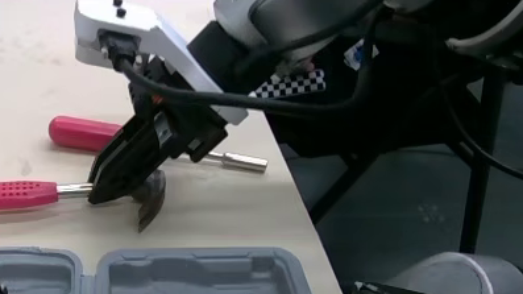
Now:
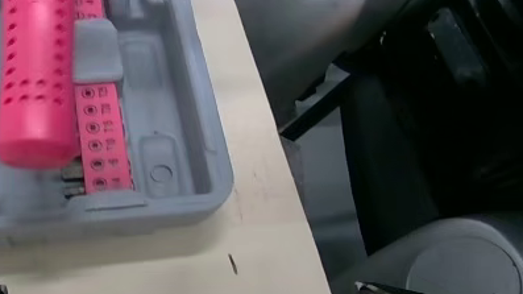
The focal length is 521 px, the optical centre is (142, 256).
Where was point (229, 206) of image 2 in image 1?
out of view
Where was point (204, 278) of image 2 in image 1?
out of view
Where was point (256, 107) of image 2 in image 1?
out of view
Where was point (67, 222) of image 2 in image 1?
out of view
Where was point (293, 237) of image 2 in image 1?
out of view
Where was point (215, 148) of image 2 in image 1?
out of view
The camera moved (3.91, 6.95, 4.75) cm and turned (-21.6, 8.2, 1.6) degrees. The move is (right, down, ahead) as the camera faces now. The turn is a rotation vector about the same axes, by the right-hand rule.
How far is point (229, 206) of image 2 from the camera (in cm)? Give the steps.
In image 1: out of view, so can't triangulate
Estimated depth ≈ 18.4 cm
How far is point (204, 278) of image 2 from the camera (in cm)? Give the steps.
In image 1: out of view, so can't triangulate
Estimated depth ≈ 17.3 cm
